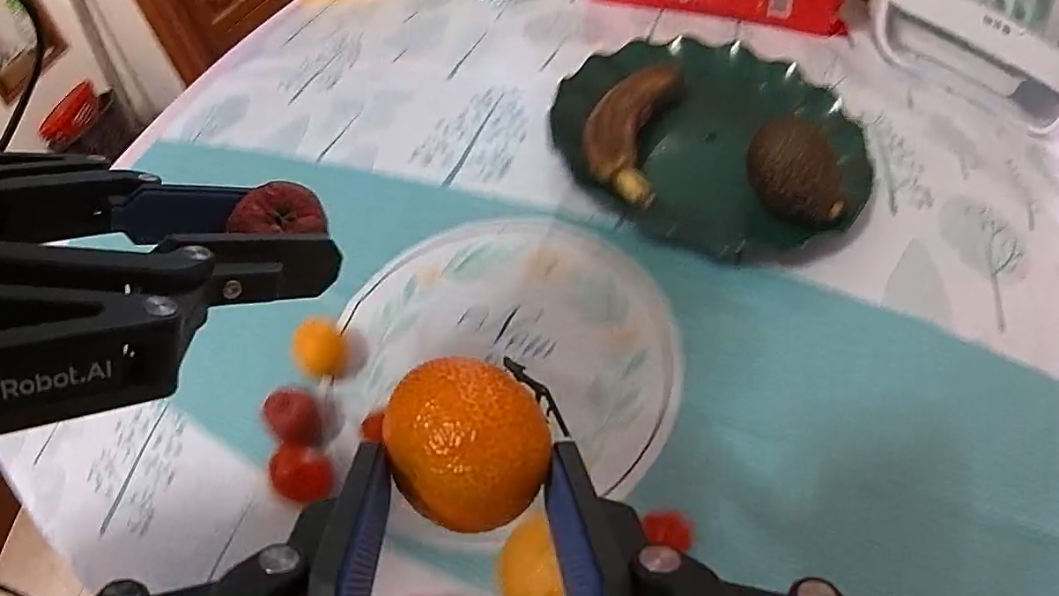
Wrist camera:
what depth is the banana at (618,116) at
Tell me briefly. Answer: 331 millimetres from the camera.
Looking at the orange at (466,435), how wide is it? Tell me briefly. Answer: Around 34 millimetres across.
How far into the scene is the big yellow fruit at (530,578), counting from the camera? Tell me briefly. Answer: Depth: 186 millimetres.
